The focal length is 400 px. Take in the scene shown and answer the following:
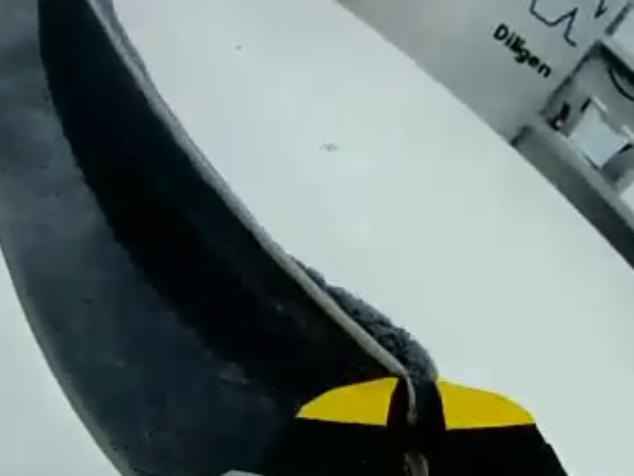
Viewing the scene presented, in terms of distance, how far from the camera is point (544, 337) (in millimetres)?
364

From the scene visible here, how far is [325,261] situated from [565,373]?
27.4cm

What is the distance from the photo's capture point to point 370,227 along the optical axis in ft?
1.172

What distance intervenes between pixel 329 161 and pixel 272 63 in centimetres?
19.5

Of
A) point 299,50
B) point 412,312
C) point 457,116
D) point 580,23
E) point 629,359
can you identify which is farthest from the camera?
point 580,23

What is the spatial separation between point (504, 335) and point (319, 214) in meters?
0.204

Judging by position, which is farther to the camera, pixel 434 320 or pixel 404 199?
pixel 404 199

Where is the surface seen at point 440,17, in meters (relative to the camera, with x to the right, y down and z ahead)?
(0.765, -1.460, 2.265)

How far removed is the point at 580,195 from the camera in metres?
2.042

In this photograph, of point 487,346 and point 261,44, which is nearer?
point 487,346

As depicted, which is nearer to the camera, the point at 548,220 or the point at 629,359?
the point at 629,359

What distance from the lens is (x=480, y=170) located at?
0.592 m

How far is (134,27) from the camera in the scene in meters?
0.390

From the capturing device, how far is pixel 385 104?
58.1cm

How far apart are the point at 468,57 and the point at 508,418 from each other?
2.680 m

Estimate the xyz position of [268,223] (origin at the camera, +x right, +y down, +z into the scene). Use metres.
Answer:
(-0.036, -0.010, 0.300)

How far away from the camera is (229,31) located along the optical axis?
1.637 ft

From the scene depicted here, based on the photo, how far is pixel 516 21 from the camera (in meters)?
2.013

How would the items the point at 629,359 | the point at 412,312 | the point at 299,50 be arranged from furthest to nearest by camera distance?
the point at 299,50
the point at 629,359
the point at 412,312

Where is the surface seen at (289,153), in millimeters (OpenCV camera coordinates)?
(-27, -79, 374)

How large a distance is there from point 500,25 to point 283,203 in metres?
2.485

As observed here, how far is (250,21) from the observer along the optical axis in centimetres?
55.7

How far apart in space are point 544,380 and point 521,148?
88.56 inches
